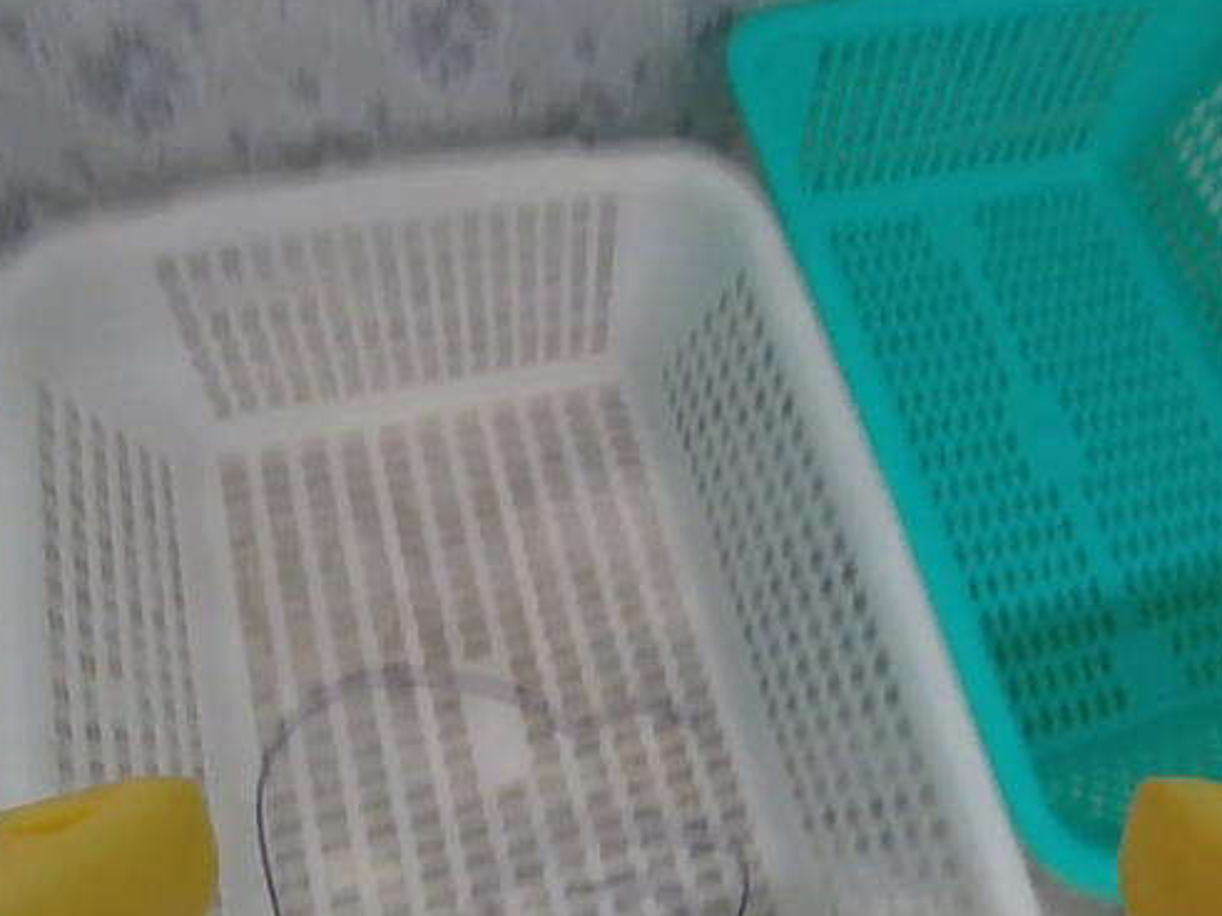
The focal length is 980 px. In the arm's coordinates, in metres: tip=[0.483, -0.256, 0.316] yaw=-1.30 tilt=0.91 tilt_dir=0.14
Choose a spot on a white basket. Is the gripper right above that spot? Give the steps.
White basket: at (503, 421)
Spot straight below the gripper: (539, 908)
Error right in the picture ≈ -0.024 m
Error up in the picture ≈ 0.188 m
Picture right, in the arm's axes = (cos(yaw), sin(yaw)) = (cos(-1.30), sin(-1.30)) = (0.267, -0.964)
Picture up, in the arm's axes = (-sin(yaw), cos(yaw)) = (0.964, 0.267)
Move = error right × picture right + error up × picture up = -0.024 × (0.267, -0.964) + 0.188 × (0.964, 0.267) = (0.175, 0.073) m
New position = tip + move = (0.483, -0.256) + (0.175, 0.073) = (0.658, -0.183) m
Length of the move = √(0.175² + 0.073²) = 0.190 m
Lined up (within 0.02 m)? 0.190 ≥ 0.02, so no
